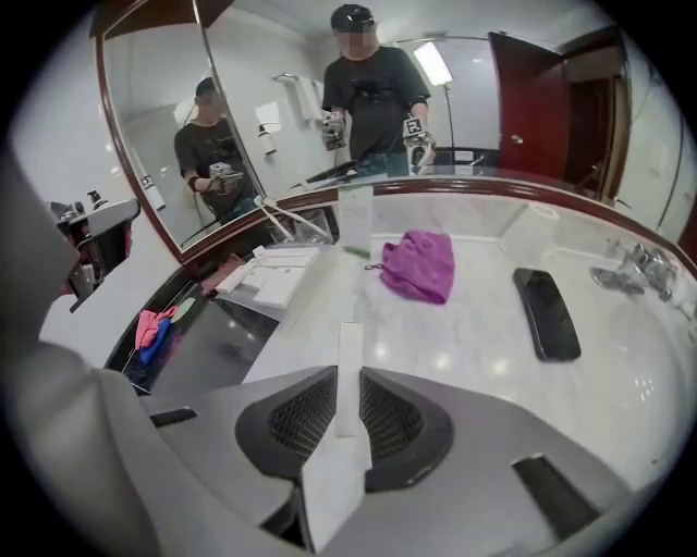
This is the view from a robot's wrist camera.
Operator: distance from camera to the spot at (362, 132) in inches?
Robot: around 26.9 inches
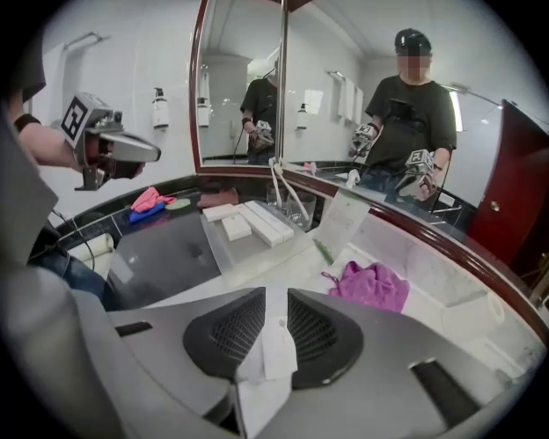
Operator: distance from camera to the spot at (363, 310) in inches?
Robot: around 2.3 inches
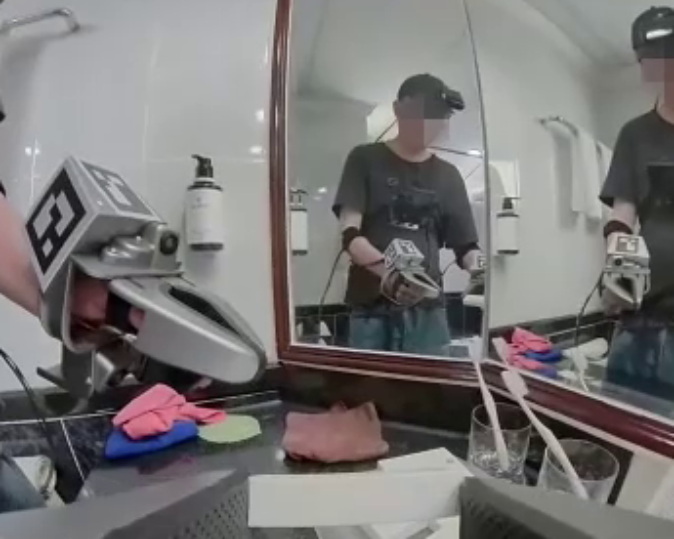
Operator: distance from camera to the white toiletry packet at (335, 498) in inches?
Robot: around 3.4 inches
